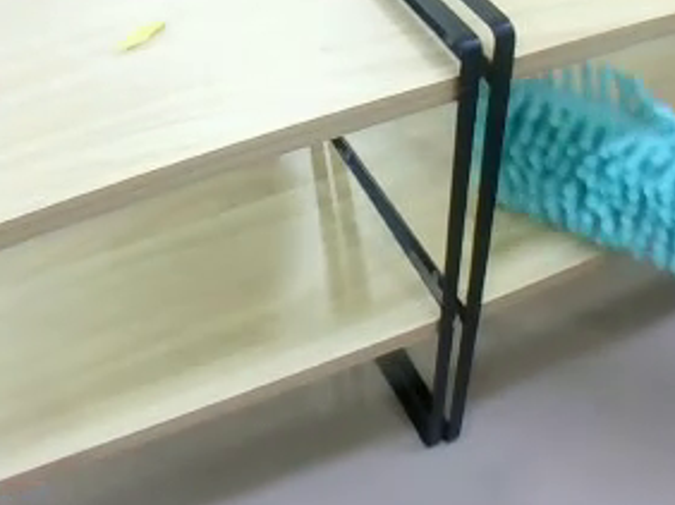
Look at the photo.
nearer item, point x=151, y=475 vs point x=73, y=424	Point x=73, y=424
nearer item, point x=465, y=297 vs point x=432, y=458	Point x=465, y=297
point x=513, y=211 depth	56.4cm
